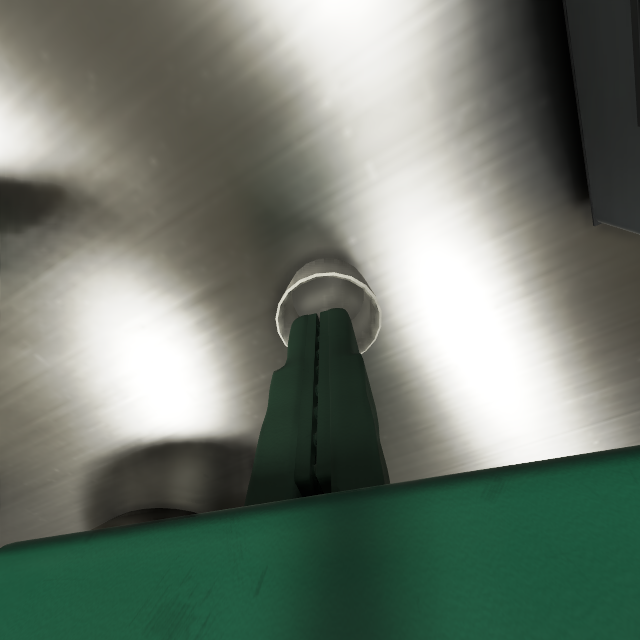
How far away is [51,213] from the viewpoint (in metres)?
0.14

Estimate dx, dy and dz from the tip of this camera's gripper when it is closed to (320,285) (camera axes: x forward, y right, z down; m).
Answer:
(0.011, -0.002, -0.014)

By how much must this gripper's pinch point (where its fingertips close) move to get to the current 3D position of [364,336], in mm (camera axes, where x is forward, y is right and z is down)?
(3, 18, 11)

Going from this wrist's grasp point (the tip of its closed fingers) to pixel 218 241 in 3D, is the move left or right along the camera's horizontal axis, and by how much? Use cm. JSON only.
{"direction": "left", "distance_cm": 4.9}

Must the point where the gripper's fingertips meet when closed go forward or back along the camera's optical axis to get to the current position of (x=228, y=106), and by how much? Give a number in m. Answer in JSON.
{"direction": "back", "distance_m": 0.024}

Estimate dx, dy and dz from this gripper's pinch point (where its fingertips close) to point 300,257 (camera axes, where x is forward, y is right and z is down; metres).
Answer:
(0.006, -0.012, -0.026)

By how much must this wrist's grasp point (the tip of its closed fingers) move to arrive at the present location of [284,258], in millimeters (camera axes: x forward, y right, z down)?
(6, -19, -26)

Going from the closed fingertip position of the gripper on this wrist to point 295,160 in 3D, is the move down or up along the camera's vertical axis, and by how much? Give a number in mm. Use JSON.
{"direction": "up", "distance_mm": 62}

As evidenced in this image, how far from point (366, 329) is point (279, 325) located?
41 millimetres

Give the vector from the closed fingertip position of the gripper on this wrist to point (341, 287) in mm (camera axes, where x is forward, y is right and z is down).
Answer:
(11, 8, -13)

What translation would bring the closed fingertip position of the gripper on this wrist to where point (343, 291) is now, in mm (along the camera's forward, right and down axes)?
(12, 9, -11)

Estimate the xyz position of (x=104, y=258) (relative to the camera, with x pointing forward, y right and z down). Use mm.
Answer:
(153, -103, -29)

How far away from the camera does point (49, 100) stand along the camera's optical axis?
0.400 ft

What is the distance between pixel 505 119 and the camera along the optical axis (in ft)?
0.41

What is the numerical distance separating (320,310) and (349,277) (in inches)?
1.53

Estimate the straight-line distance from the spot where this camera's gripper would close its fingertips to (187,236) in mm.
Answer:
72

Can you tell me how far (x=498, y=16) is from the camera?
10.9 centimetres

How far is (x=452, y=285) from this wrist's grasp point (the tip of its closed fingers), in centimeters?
6.5

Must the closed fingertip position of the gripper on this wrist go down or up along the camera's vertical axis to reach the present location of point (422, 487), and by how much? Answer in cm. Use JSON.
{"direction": "down", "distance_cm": 2.6}

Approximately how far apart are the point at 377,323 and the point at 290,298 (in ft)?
0.15
